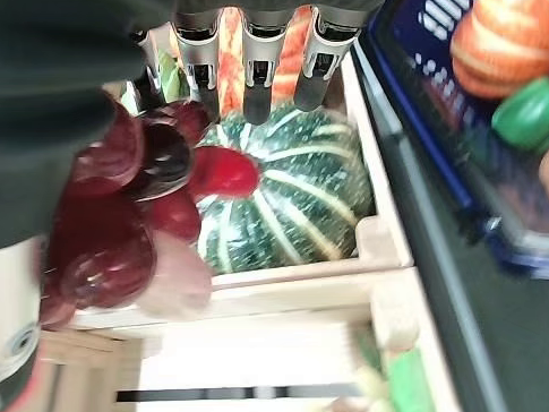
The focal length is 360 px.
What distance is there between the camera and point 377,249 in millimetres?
317

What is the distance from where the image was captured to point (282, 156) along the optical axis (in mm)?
383

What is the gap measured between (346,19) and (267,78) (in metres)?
0.050

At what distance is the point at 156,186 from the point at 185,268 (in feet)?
0.100

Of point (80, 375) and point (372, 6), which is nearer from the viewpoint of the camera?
point (372, 6)

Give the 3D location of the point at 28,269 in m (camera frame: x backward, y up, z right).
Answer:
(-0.065, -0.012, -0.047)

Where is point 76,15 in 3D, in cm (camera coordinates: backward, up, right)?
(-4.9, 2.7, -2.8)

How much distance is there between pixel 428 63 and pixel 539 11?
16.1 cm

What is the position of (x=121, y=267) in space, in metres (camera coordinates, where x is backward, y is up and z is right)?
(-0.089, -0.016, -0.039)

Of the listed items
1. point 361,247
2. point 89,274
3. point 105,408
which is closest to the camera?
point 89,274

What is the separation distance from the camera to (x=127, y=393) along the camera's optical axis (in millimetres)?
435

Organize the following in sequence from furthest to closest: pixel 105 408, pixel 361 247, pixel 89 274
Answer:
pixel 105 408, pixel 361 247, pixel 89 274

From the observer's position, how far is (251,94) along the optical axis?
163mm

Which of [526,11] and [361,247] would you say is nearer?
[361,247]

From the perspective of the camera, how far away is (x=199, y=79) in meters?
0.146

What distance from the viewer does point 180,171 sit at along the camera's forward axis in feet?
0.307

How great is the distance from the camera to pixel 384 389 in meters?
0.337

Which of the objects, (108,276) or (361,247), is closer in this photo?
(108,276)

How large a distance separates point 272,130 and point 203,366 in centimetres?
29.5

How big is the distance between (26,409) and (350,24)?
0.403 m

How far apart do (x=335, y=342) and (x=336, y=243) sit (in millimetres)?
132

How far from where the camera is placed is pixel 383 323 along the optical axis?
305 mm

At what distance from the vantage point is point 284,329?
1.422 ft
